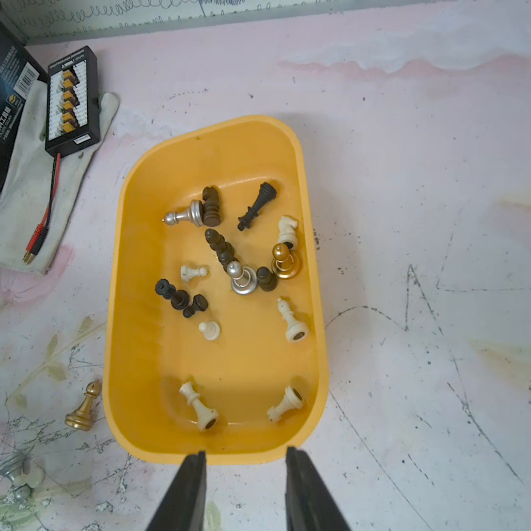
Prompt: Hit the gold pawn @ (78,418) sideways toward the farthest side edge of the frame. Which way is that, left or right?
(a) right
(b) left
Response: a

Prompt: Would a line sliding down from the top of the photo reach the gold pawn @ (78,418) before the toppled silver pawn @ (192,214)?
(a) yes
(b) no
Response: b

Prompt: If you cut the photo in half but wanted to keep the gold pawn @ (78,418), which half would you keep, right or left?
(a) right
(b) left
Response: b

